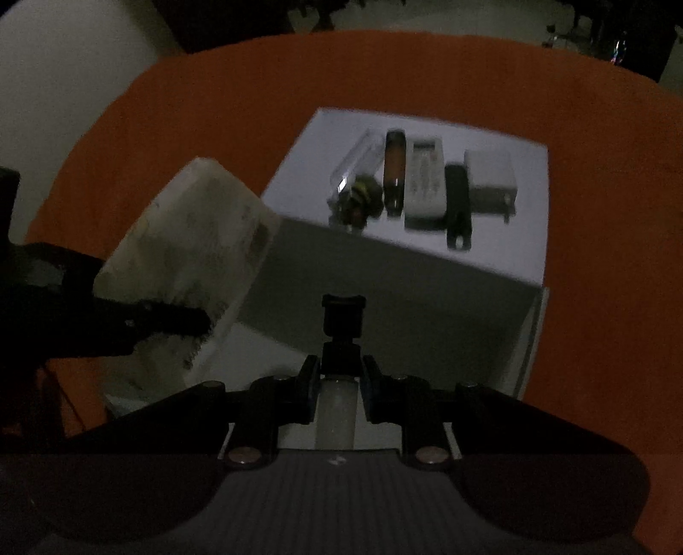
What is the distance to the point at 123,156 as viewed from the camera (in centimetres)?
67.9

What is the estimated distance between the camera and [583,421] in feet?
0.81

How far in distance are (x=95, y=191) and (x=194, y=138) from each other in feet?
1.25

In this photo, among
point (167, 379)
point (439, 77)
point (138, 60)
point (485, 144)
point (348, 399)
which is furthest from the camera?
point (138, 60)

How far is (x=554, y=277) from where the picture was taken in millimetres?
309

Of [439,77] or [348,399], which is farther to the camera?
[439,77]

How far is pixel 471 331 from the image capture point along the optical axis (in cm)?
31.1

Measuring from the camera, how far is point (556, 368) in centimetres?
27.7

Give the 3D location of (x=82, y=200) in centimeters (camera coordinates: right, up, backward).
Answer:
(-77.9, 26.7, -68.1)

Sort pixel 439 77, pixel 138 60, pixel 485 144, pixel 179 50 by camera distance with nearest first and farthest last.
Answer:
pixel 485 144, pixel 439 77, pixel 138 60, pixel 179 50

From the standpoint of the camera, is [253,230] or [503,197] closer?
[253,230]

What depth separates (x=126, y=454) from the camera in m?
0.05

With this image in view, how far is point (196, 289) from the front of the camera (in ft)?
0.66

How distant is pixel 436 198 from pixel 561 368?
9.06 inches

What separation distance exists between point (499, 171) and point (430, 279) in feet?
0.54

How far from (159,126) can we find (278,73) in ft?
1.18

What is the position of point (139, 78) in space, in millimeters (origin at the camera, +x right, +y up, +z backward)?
(-899, 932, -948)

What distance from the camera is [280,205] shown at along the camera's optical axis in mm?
395

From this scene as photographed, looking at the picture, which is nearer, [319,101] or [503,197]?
[503,197]

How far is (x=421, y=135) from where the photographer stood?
0.39 meters

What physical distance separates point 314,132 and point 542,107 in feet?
1.28

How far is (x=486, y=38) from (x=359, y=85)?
34.5 centimetres

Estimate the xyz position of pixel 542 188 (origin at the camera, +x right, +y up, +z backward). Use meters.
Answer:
(0.242, 0.124, -0.319)
